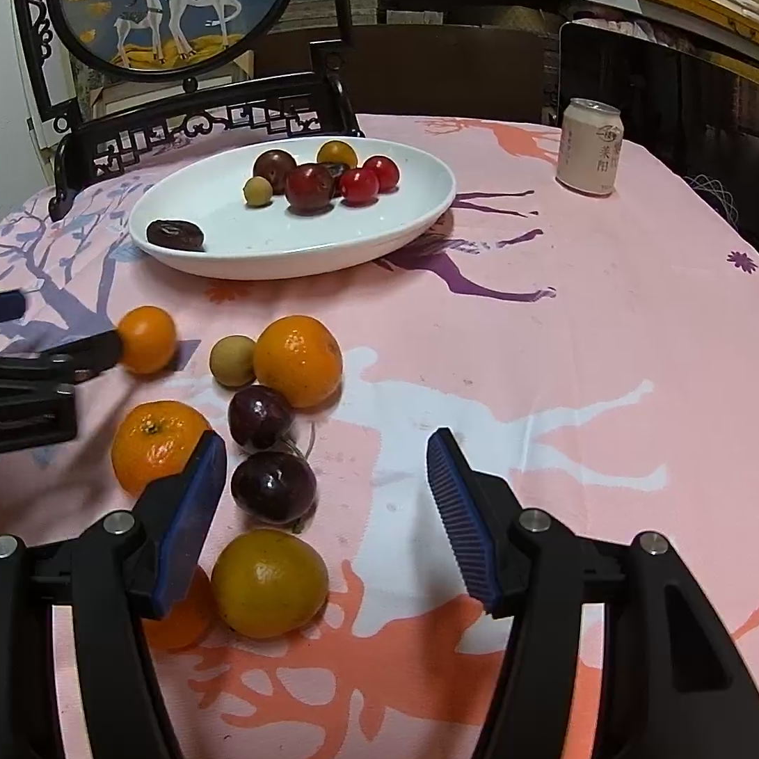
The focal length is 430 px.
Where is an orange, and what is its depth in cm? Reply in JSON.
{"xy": [298, 360], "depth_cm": 17.7}
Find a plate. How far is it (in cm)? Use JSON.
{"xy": [256, 232], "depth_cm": 31.4}
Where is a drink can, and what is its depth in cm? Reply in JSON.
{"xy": [592, 134], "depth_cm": 31.5}
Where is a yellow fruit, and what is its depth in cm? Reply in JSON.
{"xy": [267, 577], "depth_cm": 10.8}
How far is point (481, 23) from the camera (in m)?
0.918
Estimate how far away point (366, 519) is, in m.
0.150
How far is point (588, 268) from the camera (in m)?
0.253
